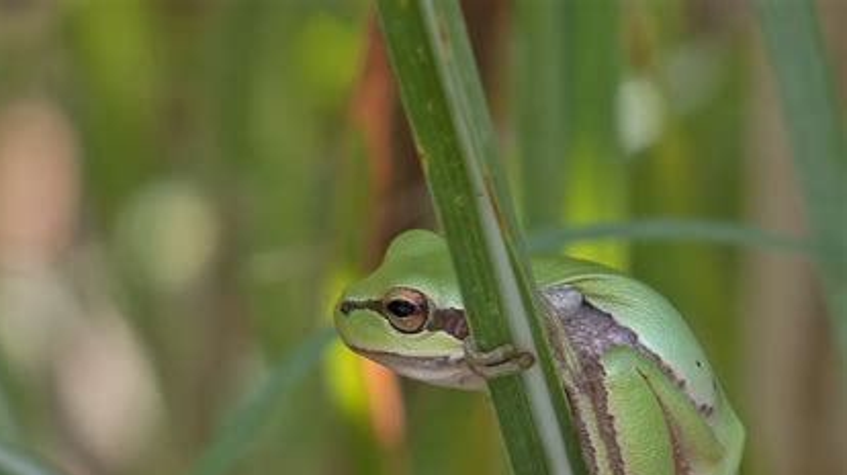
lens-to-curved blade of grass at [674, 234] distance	25.3 centimeters
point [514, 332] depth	19.2 centimeters
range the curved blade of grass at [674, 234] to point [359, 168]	5.9 centimeters
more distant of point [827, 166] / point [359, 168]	Point [359, 168]
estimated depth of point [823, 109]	24.8 centimeters
